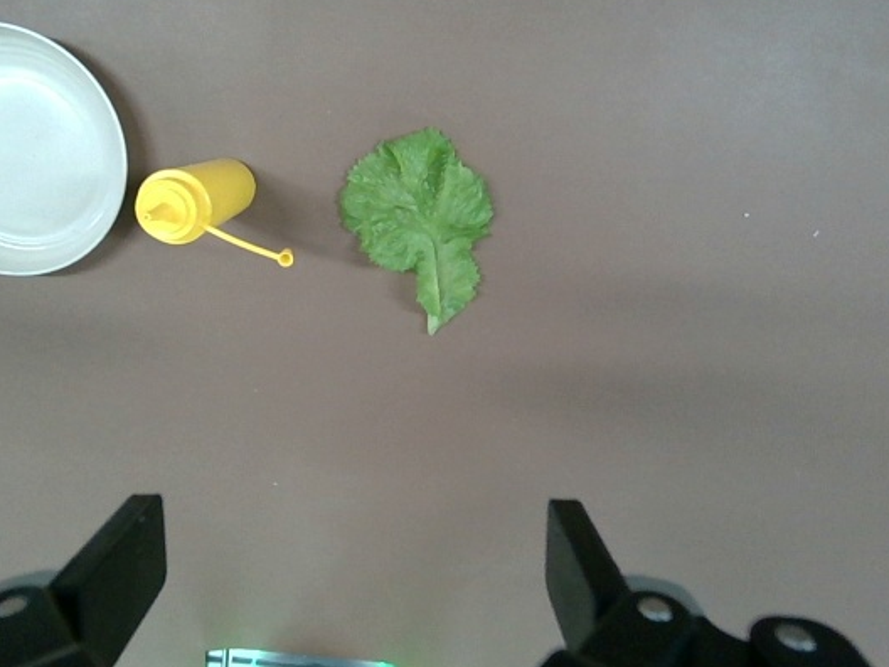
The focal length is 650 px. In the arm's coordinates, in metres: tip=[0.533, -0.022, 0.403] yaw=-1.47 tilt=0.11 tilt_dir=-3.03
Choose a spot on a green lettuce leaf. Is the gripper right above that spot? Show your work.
Green lettuce leaf: pixel (418, 208)
Going straight down, the gripper lands at: (385, 247)
Offset right in the picture ≈ 0.027 m
Offset up in the picture ≈ 0.030 m
Picture right, in the arm's axes = (cos(yaw), sin(yaw)) = (cos(-1.47), sin(-1.47)) = (0.101, -0.995)
Picture up, in the arm's axes = (-sin(yaw), cos(yaw)) = (0.995, 0.101)
Move = offset right * picture right + offset up * picture up = 0.027 * (0.101, -0.995) + 0.030 * (0.995, 0.101) = (0.033, -0.024) m
Goal = tip + move = (0.533, -0.022) + (0.033, -0.024) = (0.566, -0.046) m
Length of the move = sqrt(0.033^2 + (-0.024)^2) = 0.041 m
Lined up (within 0.02 m)? 0.041 >= 0.02, so no
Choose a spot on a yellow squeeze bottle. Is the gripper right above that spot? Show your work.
Yellow squeeze bottle: pixel (182, 202)
Going straight down, the gripper lands at: (385, 247)
Offset right in the picture ≈ -0.121 m
Offset up in the picture ≈ 0.052 m
Picture right, in the arm's axes = (cos(yaw), sin(yaw)) = (cos(-1.47), sin(-1.47)) = (0.101, -0.995)
Picture up, in the arm's axes = (-sin(yaw), cos(yaw)) = (0.995, 0.101)
Move = offset right * picture right + offset up * picture up = -0.121 * (0.101, -0.995) + 0.052 * (0.995, 0.101) = (0.040, 0.126) m
Goal = tip + move = (0.533, -0.022) + (0.040, 0.126) = (0.573, 0.104) m
Length of the move = sqrt(0.040^2 + 0.126^2) = 0.132 m
Lined up (within 0.02 m)? 0.132 >= 0.02, so no
